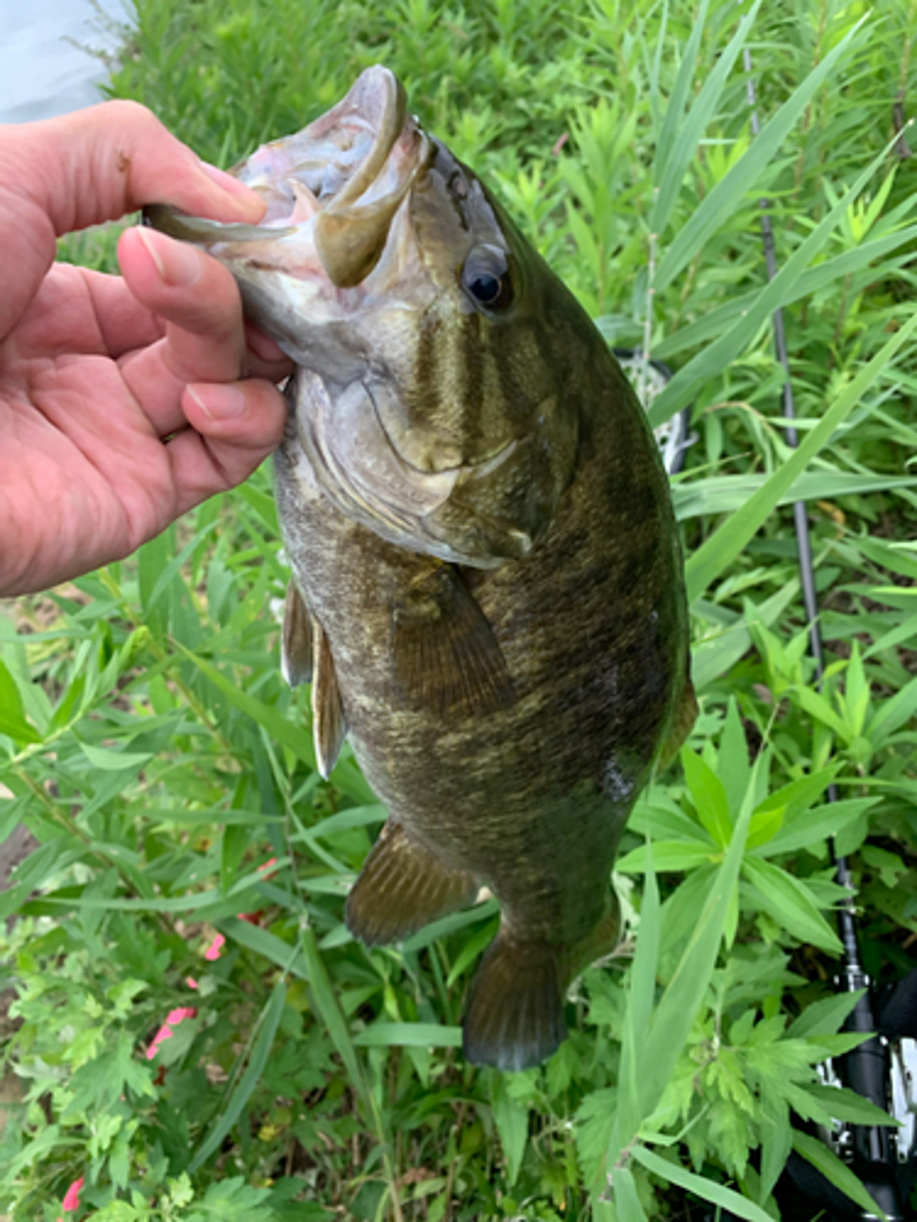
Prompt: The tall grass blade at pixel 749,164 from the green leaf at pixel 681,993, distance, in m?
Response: 0.500

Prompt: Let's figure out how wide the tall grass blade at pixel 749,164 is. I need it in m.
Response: 0.016

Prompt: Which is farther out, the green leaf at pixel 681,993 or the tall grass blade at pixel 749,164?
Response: tall grass blade

